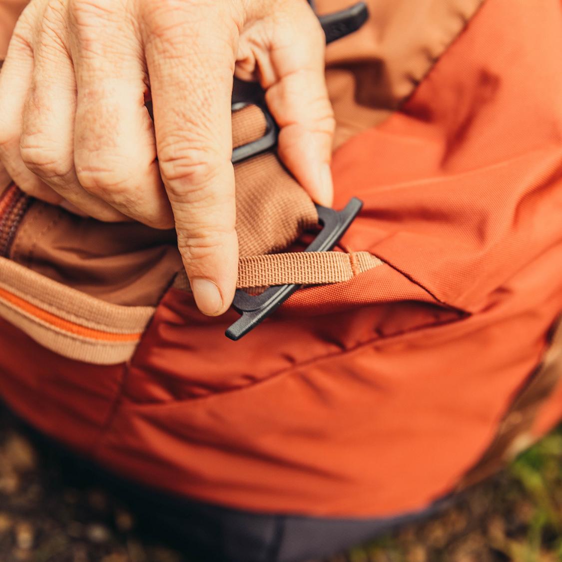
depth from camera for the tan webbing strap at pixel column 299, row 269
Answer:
220 mm
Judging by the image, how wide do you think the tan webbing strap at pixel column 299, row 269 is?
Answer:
8 mm
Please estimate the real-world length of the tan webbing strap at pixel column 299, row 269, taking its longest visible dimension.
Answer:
55 mm
